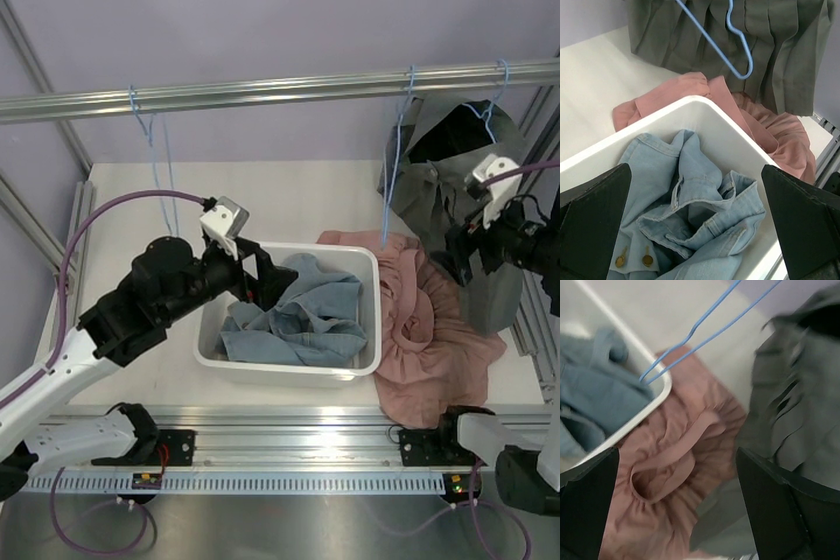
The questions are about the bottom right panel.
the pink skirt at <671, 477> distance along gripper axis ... 12 cm
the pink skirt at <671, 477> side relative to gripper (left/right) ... left
